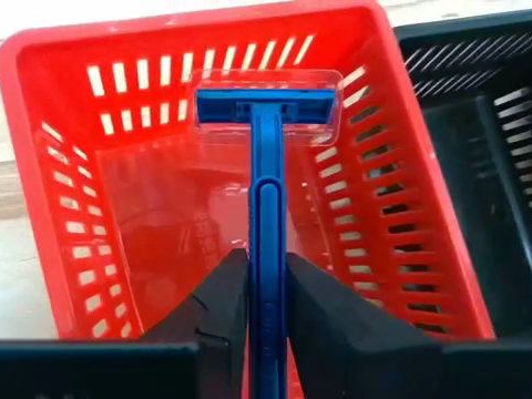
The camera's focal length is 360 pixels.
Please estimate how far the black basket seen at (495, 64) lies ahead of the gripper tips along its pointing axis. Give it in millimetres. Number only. 76
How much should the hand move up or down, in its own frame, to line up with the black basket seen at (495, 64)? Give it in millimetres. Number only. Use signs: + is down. -60
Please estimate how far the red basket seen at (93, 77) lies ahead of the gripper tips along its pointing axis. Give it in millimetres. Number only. 17
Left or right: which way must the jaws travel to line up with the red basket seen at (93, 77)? left
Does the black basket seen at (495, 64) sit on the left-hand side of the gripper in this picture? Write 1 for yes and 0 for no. 0
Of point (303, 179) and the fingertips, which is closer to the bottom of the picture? the fingertips
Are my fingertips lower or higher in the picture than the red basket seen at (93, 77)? lower
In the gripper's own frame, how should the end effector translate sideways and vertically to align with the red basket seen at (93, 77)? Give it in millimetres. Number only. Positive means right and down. (-51, -54)
